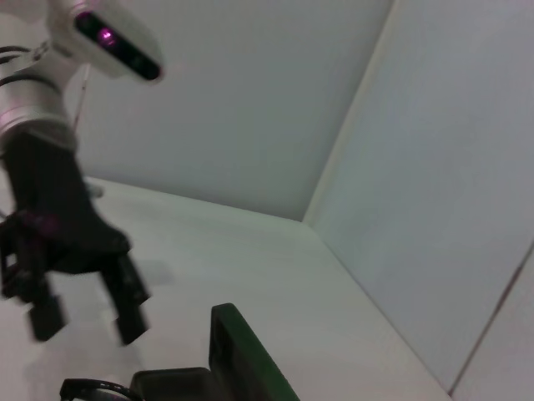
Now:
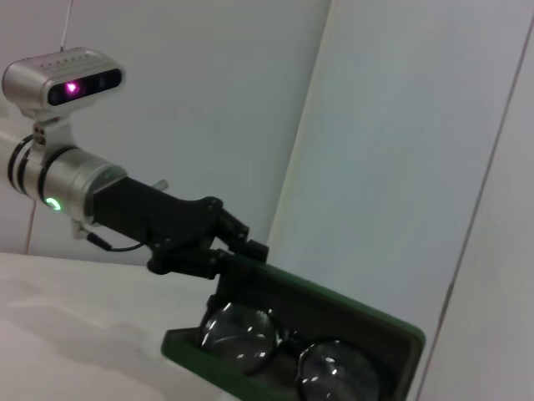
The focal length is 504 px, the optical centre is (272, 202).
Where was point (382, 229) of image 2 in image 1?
[448, 193]
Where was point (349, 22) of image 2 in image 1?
out of view
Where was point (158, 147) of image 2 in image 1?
[209, 71]
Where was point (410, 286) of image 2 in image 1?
[472, 263]
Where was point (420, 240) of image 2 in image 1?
[493, 213]
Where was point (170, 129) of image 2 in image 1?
[224, 53]
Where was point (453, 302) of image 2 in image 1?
[521, 290]
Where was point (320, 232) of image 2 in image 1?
[376, 185]
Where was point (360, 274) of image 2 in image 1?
[415, 239]
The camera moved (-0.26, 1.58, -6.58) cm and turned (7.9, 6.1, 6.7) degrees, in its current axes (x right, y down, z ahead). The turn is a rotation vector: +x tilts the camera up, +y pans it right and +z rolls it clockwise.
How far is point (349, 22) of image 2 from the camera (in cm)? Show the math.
In image 1: out of view, so can't triangulate
Estimated depth ≈ 79.6 cm
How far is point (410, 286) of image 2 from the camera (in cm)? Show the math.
In image 1: (472, 263)
Lens distortion: small
Corrected for the turn = (472, 263) rotated by (-7.9, -6.1, -6.7) degrees = (426, 311)
Disparity in y = 311 - 286 = 25 px
Pixels from centre = 311 - 202 = 109 px
Depth = (focal length * move down - pixels from centre * move ahead) / disparity = (504 * 1.58 - 109 * (-6.58)) / 25 = (796.32 - (-717.22)) / 25 = 1513.54 / 25 = 60.5 cm
